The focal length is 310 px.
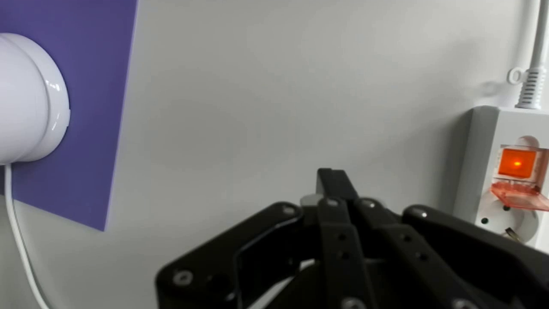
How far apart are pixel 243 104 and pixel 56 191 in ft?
0.803

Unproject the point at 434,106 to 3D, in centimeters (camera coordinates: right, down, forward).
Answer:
(13.5, -4.2, 26.9)

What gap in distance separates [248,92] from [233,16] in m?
0.070

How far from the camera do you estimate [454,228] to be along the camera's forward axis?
111mm

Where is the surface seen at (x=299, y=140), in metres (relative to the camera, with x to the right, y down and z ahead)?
(0.022, -0.014, 0.297)

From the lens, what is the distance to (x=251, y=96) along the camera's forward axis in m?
0.298

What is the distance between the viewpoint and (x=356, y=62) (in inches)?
10.83

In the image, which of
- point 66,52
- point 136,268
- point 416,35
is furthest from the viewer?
point 136,268

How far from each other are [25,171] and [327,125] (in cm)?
34.8

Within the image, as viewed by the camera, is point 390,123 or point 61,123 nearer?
point 390,123

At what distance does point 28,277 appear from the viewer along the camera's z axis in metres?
0.381

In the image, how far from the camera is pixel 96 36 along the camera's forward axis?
1.042 ft

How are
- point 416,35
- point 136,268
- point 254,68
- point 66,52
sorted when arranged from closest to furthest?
point 416,35
point 254,68
point 66,52
point 136,268

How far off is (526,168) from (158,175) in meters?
0.325

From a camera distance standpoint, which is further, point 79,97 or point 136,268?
point 136,268

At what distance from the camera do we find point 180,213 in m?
0.336

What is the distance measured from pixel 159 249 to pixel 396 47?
0.314m

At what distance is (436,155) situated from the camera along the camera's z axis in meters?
0.276

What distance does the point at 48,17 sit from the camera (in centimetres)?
32.4

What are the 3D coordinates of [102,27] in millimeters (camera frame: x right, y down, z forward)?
(-173, -128, 314)

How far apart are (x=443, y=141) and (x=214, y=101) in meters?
0.211

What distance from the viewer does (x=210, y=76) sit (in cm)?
30.2

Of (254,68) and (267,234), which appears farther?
(254,68)
